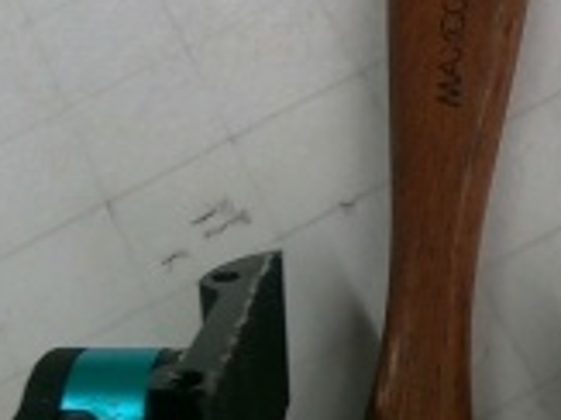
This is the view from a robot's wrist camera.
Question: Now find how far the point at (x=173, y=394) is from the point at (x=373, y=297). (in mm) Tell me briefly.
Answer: The Euclidean distance from the point at (x=373, y=297) to the point at (x=173, y=394) measures 51 mm.

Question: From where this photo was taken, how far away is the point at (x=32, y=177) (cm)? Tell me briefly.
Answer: The point at (x=32, y=177) sits 13.1 cm from the camera.

